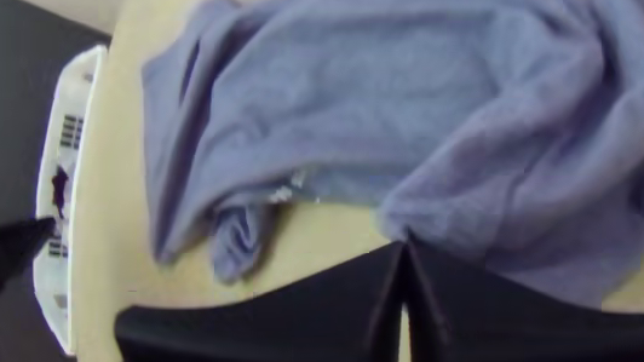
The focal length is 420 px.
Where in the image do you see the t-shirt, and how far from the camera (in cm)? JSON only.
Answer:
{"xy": [372, 72], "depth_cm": 24.0}

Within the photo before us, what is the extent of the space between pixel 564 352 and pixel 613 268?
16.4 cm

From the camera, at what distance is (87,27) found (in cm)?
138.9

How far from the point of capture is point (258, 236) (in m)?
0.307

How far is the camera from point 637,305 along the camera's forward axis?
152 millimetres

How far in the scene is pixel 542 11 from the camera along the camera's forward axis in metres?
0.171

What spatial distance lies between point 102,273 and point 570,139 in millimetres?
588

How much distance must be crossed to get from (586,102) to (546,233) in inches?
2.47

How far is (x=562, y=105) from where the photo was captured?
0.153m

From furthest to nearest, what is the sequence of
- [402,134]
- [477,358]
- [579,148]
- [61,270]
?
[61,270] > [402,134] > [579,148] > [477,358]

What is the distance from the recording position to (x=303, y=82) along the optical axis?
0.866 ft

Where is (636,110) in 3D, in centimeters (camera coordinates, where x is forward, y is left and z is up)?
(13.5, -12.9, 2.7)

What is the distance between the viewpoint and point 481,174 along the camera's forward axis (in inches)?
6.13

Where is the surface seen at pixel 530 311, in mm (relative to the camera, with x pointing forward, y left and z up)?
(49, -27, -18)

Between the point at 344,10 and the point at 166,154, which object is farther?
the point at 166,154

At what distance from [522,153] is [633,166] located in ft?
0.169

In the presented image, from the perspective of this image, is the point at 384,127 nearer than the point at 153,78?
Yes

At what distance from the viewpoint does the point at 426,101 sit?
0.721 ft
